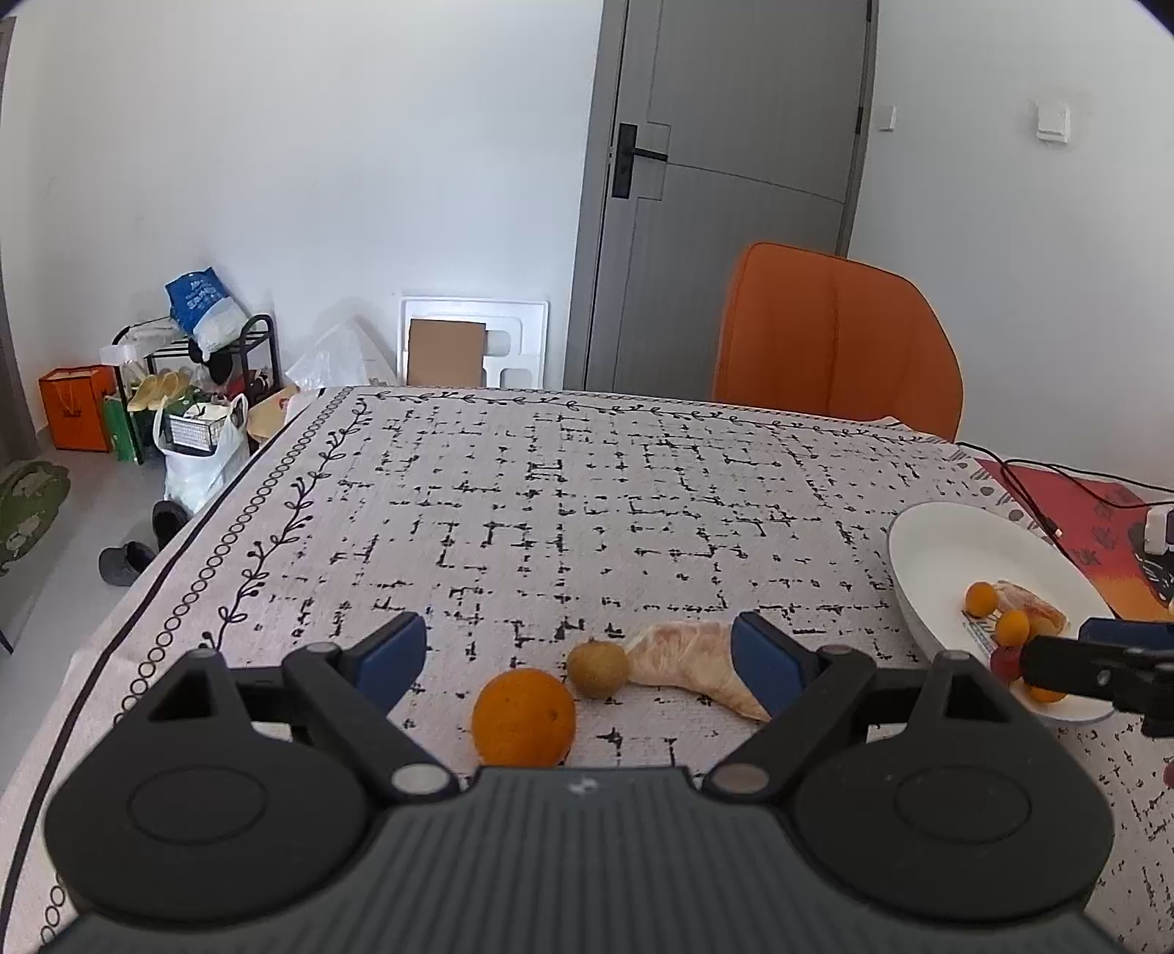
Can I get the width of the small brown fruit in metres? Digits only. 0.026
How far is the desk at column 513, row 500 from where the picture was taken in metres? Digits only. 0.342
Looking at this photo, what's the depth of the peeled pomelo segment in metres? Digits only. 0.230
